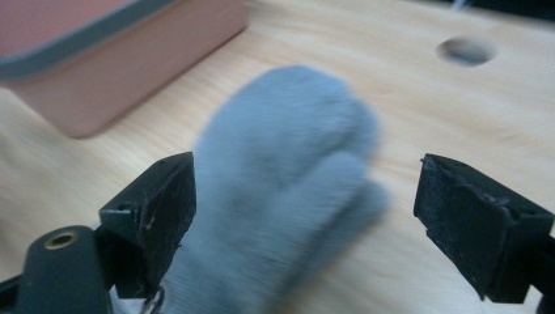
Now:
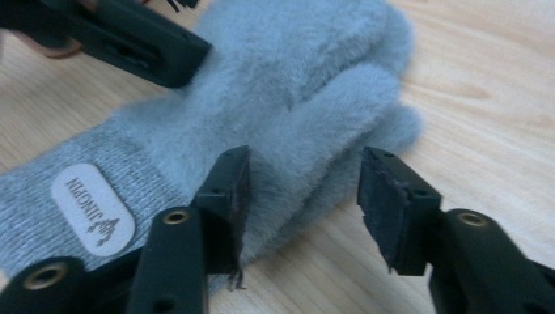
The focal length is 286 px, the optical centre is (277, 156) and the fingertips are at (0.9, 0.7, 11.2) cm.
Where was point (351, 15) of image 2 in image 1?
[327, 116]
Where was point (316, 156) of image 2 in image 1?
[305, 225]
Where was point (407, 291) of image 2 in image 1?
out of view
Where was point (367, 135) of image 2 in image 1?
[344, 207]
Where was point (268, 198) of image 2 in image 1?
[268, 264]
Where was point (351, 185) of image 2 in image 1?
[337, 250]
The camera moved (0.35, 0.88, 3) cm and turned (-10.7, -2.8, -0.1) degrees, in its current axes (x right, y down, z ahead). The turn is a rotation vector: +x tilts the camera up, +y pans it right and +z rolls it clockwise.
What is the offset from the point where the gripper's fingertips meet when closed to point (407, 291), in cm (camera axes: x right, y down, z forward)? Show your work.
Match in image 1: out of view, so can't triangulate
Depth ≈ 13.1 cm
Right of the camera = (x - centre x) · depth / focal length = (407 - 277) · 13.1 / 286 = 6.0 cm
Down from the camera = (y - centre y) · depth / focal length = (291 - 156) · 13.1 / 286 = 6.2 cm
Offset = (right, down, depth) - fingertips = (6.0, 6.2, 13.1) - (0.9, 0.7, 11.2) = (5.1, 5.5, 1.9) cm
Between the fingers? no
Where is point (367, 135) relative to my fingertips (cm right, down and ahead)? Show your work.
Match in image 1: (344, 207)
Lens distortion: small, but the parallax is too slight for a reliable depth
Depth ≈ 13.3 cm
Right of the camera = (x - centre x) · depth / focal length = (367 - 277) · 13.3 / 286 = 4.2 cm
Down from the camera = (y - centre y) · depth / focal length = (135 - 156) · 13.3 / 286 = -1.0 cm
Offset = (right, down, depth) - fingertips = (4.2, -1.0, 13.3) - (0.9, 0.7, 11.2) = (3.3, -1.7, 2.1) cm
Between the fingers? no
